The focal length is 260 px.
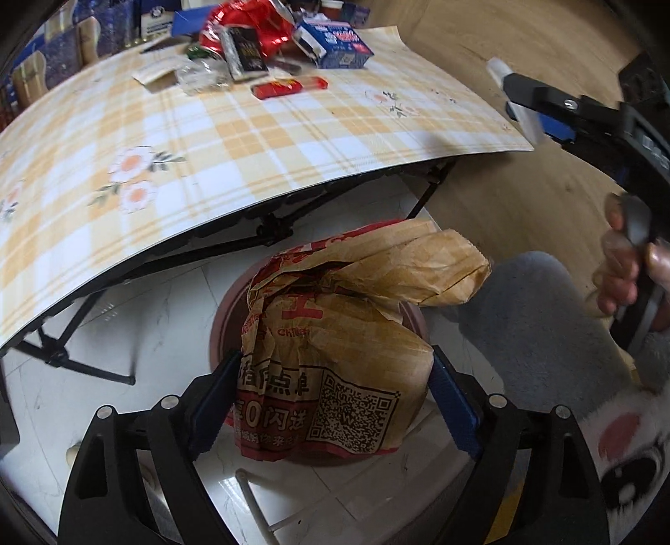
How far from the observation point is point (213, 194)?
0.441 ft

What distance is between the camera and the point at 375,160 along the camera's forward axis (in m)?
0.19

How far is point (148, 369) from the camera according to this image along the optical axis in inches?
18.36

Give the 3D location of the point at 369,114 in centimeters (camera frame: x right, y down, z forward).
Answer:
(3.7, -16.6, 22.0)

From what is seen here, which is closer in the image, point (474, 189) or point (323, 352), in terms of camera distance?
point (323, 352)

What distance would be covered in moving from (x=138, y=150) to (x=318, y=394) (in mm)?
203

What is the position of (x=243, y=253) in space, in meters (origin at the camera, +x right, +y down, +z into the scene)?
(-0.239, -0.068, 0.658)

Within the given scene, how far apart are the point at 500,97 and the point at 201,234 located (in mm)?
800

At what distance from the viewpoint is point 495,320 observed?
1.140 feet

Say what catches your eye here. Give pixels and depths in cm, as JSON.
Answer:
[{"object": "QR code", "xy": [354, 416], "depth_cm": 9.6}, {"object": "round dark-red waste bin", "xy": [226, 331], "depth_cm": 26.1}, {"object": "white tiled floor", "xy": [138, 327], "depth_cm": 49.5}]

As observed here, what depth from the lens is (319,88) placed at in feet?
0.72

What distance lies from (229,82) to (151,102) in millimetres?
83

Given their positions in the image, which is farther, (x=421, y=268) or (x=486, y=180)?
(x=486, y=180)

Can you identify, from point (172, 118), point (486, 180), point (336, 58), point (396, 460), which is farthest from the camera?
point (486, 180)

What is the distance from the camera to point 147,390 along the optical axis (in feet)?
1.46

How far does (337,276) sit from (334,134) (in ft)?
0.47

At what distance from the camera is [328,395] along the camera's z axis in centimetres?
10.1

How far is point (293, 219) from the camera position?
14.41 inches
